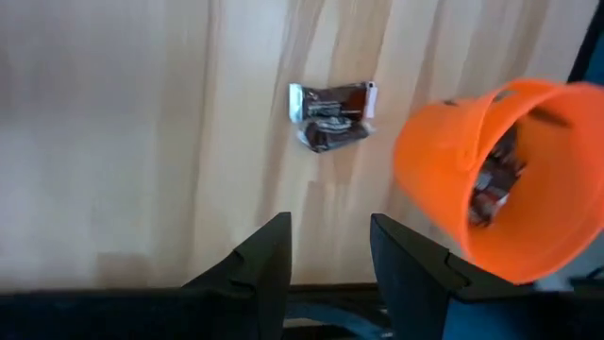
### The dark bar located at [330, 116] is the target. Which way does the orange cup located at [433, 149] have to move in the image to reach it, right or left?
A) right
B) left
B) left

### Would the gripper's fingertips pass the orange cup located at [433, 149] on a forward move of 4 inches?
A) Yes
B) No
B) No

